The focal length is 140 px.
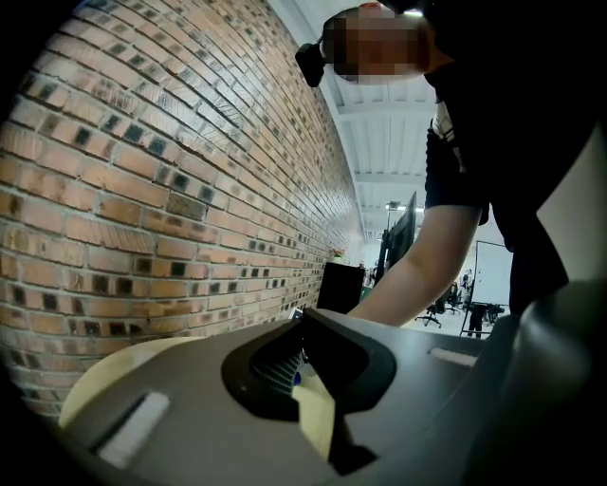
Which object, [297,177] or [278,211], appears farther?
[297,177]

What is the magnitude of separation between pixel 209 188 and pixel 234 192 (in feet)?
0.339

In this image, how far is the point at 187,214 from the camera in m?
0.350

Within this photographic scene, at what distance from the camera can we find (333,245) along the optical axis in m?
1.789

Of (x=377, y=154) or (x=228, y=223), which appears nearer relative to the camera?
(x=228, y=223)

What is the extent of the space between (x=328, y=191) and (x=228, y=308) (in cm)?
128.9

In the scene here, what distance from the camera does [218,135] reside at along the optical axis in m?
0.376

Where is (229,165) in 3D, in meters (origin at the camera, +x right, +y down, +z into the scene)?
(-0.267, -0.269, 0.442)

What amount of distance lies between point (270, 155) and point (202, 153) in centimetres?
33.7

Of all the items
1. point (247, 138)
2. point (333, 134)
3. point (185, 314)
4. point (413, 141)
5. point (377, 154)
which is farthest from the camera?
point (377, 154)

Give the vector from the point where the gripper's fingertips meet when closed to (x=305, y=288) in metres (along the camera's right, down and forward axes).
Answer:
(0.010, 0.353, 1.086)

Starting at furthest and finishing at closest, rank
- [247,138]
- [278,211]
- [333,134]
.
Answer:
[333,134], [278,211], [247,138]

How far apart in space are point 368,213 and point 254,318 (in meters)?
4.084

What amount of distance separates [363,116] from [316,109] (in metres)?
0.949

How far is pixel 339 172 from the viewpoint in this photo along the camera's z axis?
1633 mm

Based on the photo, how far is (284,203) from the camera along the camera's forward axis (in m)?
0.769

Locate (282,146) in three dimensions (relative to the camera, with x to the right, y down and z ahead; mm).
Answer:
(-115, -501, 674)

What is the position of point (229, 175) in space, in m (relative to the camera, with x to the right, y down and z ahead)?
(-0.265, -0.237, 0.454)

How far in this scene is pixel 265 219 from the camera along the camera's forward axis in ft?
2.154

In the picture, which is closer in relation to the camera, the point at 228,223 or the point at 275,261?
the point at 228,223

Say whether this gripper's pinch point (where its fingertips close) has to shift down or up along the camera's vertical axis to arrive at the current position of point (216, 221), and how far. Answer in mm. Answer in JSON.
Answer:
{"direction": "up", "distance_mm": 120}

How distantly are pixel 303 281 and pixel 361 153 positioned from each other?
2.472 m

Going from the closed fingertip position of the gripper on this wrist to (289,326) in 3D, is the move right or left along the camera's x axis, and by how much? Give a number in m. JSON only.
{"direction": "left", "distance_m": 0.018}

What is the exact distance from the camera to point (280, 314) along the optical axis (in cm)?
88.1

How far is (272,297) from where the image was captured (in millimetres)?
789

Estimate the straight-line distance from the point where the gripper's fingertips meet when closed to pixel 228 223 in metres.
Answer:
0.485

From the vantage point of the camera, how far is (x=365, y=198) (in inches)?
147.25
